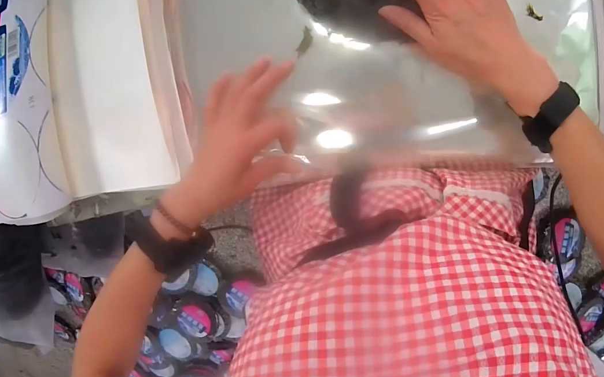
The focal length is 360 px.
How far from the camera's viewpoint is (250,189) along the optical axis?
1.108ft

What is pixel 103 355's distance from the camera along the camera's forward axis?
255 mm

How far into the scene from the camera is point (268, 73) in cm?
32.6

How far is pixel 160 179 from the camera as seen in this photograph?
1.219ft

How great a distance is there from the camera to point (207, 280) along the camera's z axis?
1224mm

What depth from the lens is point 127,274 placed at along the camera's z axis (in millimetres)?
293

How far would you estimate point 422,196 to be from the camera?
0.954 ft

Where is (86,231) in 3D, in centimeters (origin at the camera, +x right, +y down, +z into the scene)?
(-41.6, 6.5, 58.8)

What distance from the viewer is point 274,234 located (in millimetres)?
377

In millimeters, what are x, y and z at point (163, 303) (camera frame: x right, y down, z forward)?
(-538, 412, 1228)

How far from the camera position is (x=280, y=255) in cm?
34.4
